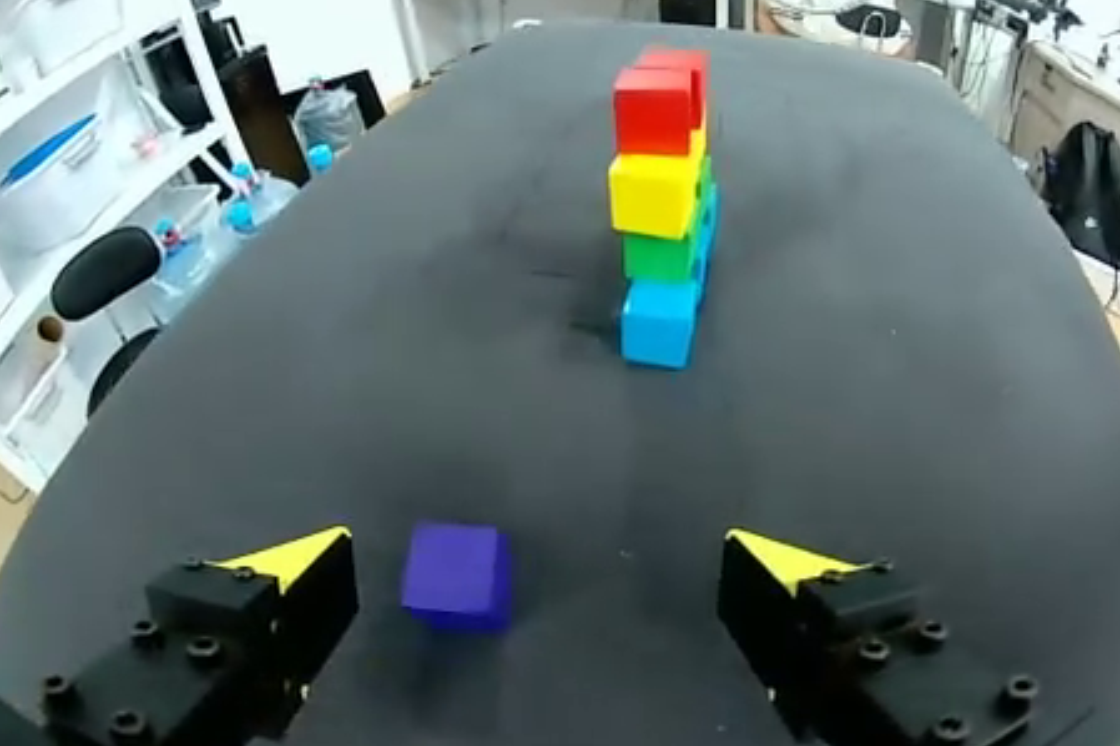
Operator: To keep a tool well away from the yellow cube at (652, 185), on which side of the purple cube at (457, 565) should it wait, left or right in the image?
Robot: Left.
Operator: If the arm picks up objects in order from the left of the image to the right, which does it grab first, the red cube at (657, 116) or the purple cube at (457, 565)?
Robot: The purple cube.
